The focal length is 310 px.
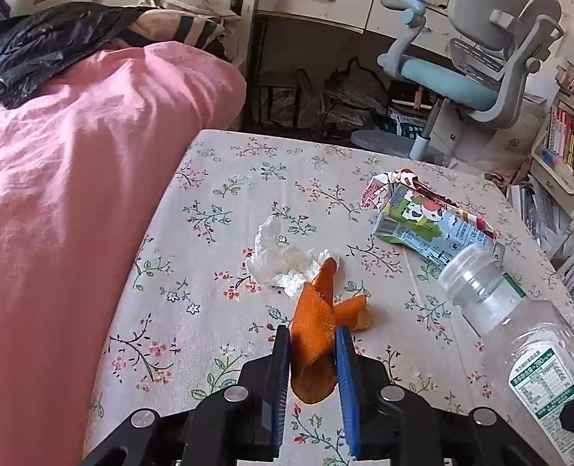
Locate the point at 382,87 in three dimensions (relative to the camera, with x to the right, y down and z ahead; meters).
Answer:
(0.527, -0.845, 1.553)

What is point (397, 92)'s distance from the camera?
1.559 m

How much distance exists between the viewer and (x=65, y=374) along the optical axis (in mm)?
136

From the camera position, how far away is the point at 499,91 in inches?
24.24

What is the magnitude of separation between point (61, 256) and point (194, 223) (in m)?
0.122

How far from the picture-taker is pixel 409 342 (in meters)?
0.210

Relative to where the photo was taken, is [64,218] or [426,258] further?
[426,258]

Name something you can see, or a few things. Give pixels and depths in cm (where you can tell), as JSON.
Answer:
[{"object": "bottle", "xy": [525, 357]}, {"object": "crumpled white tissue", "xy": [279, 261], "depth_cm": 23.1}, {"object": "black jacket", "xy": [38, 49]}, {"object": "long orange peel", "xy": [311, 328], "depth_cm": 12.4}, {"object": "floral tablecloth", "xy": [222, 313], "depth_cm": 20.6}, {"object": "pink cover", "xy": [38, 233]}]

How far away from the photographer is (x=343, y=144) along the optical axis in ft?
4.730

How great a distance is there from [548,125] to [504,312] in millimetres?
1035

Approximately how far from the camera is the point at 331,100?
1.420 metres

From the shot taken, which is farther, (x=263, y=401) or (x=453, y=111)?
(x=453, y=111)

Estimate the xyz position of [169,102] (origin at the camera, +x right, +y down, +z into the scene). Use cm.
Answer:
(-17.3, -19.3, 39.6)

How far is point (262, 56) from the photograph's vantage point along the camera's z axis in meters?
1.482

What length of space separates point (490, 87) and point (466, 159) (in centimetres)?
40.4

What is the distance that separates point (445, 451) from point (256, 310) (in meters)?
0.169

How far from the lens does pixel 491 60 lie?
61.2cm

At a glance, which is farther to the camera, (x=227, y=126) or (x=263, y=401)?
(x=227, y=126)
